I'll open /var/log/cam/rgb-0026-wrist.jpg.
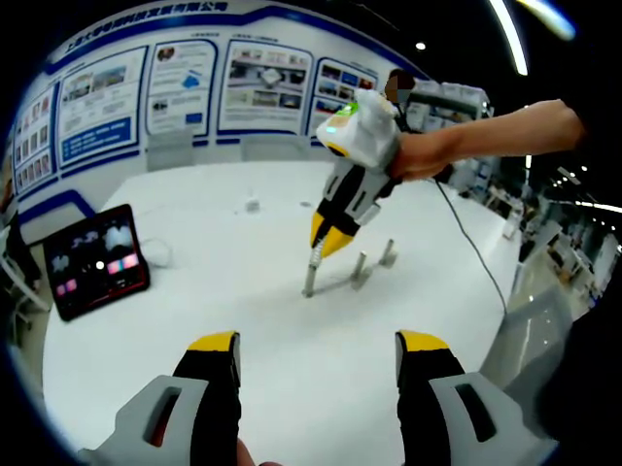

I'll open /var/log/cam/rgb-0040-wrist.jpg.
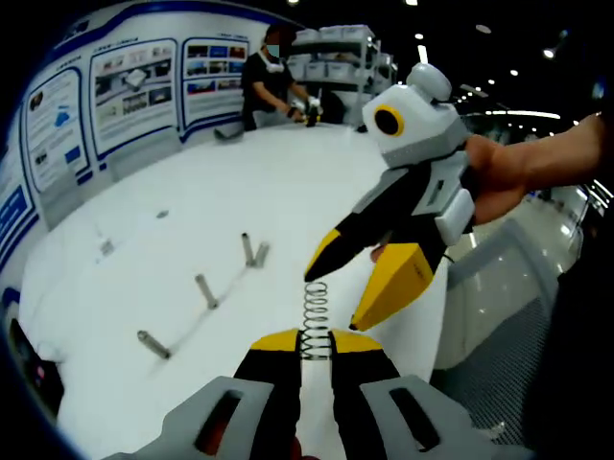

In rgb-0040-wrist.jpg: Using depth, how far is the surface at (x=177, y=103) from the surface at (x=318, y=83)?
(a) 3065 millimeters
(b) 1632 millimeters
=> b
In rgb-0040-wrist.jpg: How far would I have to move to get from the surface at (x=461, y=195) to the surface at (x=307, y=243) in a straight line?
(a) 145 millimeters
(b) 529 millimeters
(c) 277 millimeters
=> c
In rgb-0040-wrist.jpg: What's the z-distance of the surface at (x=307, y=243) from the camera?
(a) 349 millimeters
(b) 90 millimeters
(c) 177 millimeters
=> a
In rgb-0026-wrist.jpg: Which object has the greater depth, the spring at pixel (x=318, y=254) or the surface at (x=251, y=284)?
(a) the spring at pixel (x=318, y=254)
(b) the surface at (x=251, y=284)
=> b
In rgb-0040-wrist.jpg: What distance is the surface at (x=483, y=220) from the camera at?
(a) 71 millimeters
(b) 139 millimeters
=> b
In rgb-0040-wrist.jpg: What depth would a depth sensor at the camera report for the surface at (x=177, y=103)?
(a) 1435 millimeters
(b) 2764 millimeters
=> a
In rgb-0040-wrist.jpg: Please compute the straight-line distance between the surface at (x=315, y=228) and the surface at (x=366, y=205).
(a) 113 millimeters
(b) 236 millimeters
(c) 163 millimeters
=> b
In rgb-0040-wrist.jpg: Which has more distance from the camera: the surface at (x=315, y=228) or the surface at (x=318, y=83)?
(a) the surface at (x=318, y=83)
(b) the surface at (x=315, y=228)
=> a
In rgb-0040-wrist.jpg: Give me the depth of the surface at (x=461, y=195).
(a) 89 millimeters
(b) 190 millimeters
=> a
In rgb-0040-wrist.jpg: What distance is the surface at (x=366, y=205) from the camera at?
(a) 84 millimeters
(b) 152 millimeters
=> b
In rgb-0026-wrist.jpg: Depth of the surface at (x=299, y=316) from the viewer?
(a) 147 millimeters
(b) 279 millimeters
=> b
